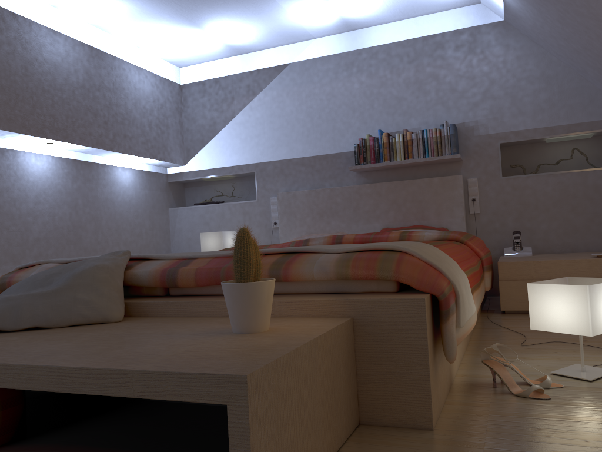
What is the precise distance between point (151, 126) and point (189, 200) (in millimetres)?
1042

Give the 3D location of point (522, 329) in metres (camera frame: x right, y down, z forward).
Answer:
(1.17, 0.55, 2.76)

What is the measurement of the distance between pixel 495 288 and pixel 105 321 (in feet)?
11.0

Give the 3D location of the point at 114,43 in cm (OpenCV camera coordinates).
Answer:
(-160, -156, 447)

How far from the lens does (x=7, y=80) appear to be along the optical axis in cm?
349

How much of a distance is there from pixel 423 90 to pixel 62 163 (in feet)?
9.92

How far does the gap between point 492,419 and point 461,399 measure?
19 centimetres

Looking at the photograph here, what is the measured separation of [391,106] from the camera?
14.8 feet

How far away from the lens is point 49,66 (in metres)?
3.81

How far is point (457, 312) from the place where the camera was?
158 cm

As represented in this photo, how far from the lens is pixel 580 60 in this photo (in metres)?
3.70

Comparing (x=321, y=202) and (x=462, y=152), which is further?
(x=321, y=202)

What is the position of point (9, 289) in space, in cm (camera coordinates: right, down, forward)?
(-101, 22, 180)

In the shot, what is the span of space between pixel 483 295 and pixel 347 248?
141 cm

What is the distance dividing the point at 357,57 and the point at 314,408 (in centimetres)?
397

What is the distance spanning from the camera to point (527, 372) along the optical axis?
193 cm

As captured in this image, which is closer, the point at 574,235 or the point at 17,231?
the point at 17,231

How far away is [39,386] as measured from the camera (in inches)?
42.9

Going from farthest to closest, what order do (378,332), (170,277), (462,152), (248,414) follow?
1. (462,152)
2. (170,277)
3. (378,332)
4. (248,414)

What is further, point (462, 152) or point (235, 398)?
point (462, 152)

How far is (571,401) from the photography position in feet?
5.18

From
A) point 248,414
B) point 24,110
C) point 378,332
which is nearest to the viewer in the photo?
point 248,414

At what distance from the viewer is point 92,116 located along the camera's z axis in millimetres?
4171
